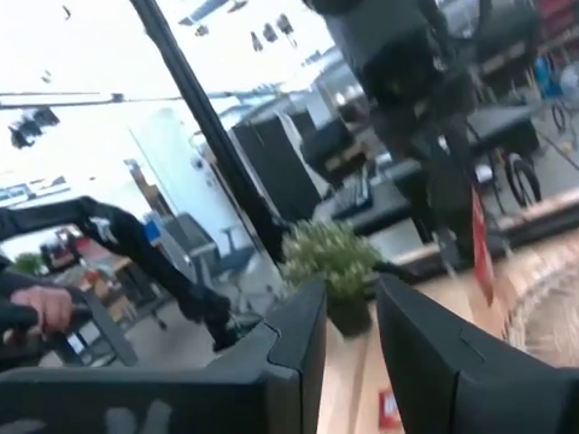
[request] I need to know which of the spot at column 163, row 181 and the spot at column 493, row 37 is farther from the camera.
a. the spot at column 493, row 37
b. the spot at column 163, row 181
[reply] b. the spot at column 163, row 181
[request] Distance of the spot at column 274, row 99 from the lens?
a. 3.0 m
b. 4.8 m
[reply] b. 4.8 m
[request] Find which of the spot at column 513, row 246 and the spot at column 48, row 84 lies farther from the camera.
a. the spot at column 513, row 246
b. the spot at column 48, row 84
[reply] b. the spot at column 48, row 84
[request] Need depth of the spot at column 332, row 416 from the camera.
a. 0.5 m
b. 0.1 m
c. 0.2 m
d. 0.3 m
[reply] a. 0.5 m
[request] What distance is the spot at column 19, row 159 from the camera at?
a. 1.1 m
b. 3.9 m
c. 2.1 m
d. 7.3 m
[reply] b. 3.9 m
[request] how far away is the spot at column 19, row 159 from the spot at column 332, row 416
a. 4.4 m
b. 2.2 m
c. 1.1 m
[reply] a. 4.4 m
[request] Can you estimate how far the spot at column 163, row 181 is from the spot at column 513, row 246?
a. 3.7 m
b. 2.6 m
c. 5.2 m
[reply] a. 3.7 m
